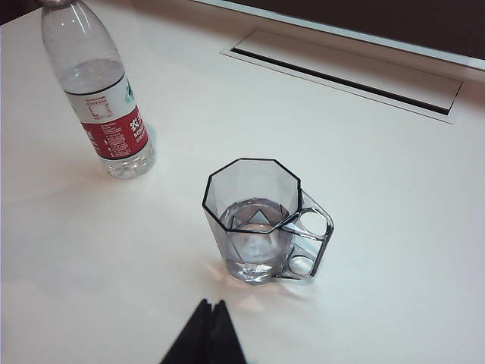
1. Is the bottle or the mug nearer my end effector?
mug
